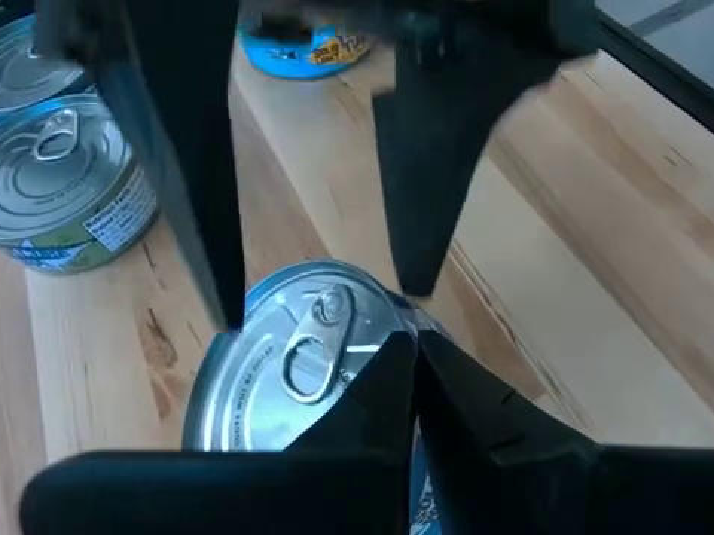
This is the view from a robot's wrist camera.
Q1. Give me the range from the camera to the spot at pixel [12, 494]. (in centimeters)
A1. 17.9

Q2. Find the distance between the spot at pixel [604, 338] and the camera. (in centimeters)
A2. 17.5

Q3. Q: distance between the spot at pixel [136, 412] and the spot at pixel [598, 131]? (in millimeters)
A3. 239

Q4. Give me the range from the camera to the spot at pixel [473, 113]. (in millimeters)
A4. 139

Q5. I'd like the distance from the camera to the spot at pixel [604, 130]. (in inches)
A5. 8.9

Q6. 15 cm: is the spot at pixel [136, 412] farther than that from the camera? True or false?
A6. true

